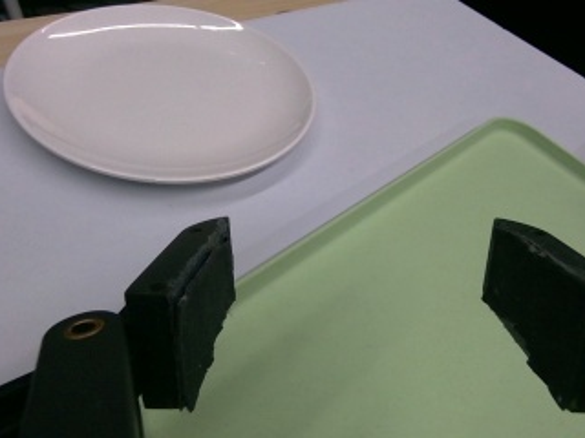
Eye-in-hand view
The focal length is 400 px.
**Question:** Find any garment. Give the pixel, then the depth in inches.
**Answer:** Not in view

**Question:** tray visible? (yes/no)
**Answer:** Yes

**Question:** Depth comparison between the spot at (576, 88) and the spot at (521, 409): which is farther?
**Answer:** The spot at (576, 88)

